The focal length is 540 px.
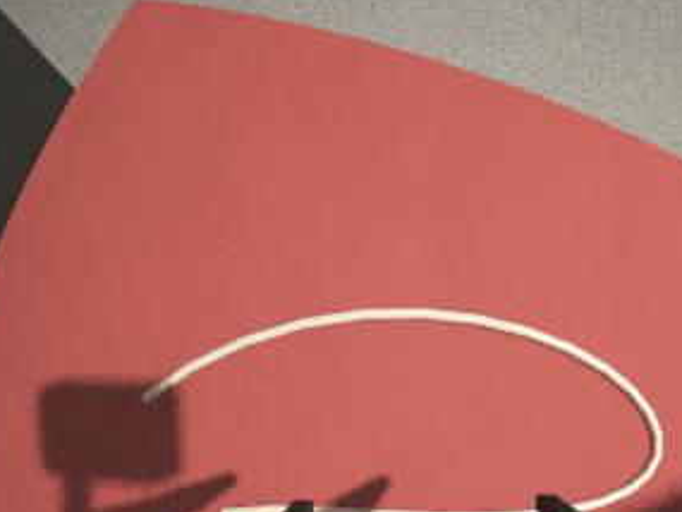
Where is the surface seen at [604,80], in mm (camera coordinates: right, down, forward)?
(671, -482, 1250)

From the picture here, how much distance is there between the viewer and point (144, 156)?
0.31 m

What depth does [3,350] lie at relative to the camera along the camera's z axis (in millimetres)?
289

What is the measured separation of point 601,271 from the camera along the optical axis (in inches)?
10.45

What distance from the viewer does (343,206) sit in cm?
28.9

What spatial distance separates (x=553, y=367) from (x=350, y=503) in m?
0.12

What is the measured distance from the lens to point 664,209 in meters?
0.27

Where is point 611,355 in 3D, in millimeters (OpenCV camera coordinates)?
(141, 49, 253)

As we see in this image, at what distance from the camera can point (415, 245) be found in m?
0.28

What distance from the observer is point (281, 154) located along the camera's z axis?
30.2 centimetres

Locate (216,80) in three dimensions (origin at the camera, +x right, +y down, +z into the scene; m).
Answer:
(-0.078, -0.111, 0.321)

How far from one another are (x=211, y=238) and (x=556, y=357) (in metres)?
0.19

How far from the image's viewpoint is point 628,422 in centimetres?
24.2

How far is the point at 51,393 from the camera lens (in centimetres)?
27.8
